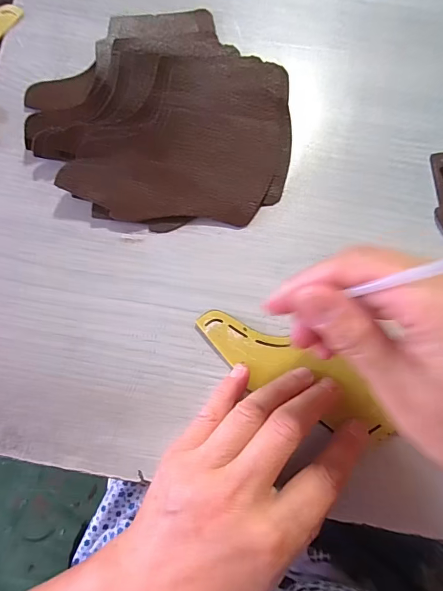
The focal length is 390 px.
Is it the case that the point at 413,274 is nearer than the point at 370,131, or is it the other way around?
the point at 413,274

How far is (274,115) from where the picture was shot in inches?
10.36

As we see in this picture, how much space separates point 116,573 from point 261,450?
0.101m

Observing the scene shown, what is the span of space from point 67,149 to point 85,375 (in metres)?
0.147

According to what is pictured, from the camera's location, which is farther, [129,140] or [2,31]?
[2,31]

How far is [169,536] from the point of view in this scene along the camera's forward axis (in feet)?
0.631

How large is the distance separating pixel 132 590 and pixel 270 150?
26.6 centimetres

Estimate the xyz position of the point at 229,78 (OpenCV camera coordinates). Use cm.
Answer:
(0.5, -14.3, 26.2)

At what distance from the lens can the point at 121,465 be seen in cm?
23.1

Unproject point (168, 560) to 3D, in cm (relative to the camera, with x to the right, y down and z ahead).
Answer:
(-2.6, 13.1, 18.9)

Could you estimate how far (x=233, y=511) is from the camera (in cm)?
18.3

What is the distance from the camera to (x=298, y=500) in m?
0.191

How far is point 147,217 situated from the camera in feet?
0.842

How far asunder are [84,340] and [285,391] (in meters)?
0.130

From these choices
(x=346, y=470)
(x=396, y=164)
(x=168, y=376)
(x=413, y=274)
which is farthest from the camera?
(x=396, y=164)

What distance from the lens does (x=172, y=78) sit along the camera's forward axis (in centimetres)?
25.6

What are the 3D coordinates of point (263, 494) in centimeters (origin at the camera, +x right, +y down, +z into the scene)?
(2.0, 9.7, 18.9)

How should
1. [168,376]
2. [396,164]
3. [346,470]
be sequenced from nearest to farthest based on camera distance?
[346,470] < [168,376] < [396,164]

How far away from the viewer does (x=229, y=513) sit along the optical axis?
182 millimetres

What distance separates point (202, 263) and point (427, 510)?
20.2 cm

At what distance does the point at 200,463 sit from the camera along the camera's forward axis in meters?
0.197

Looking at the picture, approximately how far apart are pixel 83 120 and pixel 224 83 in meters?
0.096

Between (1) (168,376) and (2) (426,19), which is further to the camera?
(2) (426,19)
